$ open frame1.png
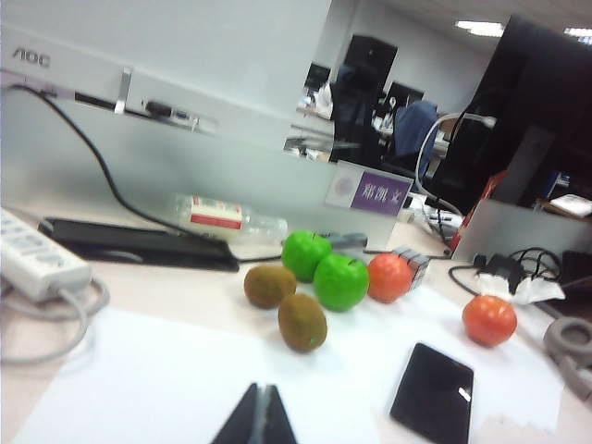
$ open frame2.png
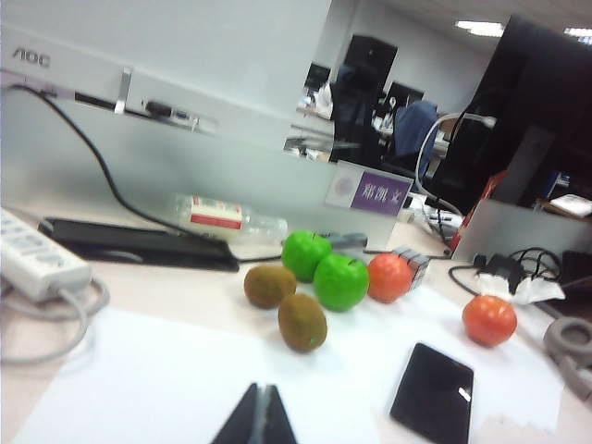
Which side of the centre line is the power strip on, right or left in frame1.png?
left

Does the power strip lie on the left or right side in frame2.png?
left

